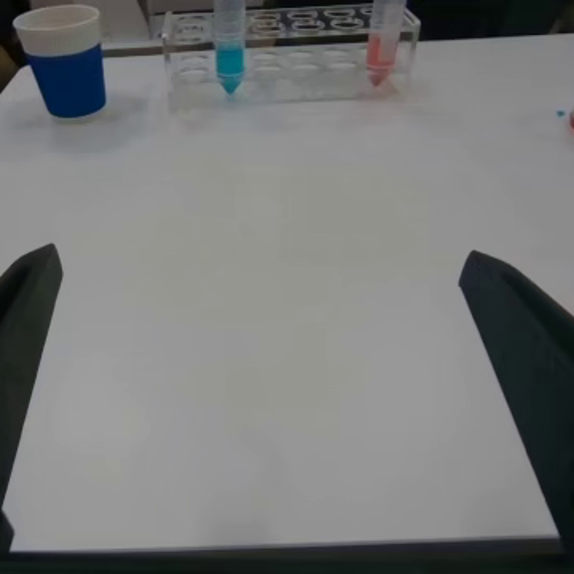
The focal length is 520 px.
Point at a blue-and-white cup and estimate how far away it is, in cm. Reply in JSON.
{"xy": [67, 94], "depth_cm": 48.2}
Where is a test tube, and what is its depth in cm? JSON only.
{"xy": [378, 48], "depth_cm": 48.8}
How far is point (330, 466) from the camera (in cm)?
23.3
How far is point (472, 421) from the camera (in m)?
0.25
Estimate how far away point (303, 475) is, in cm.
23.1
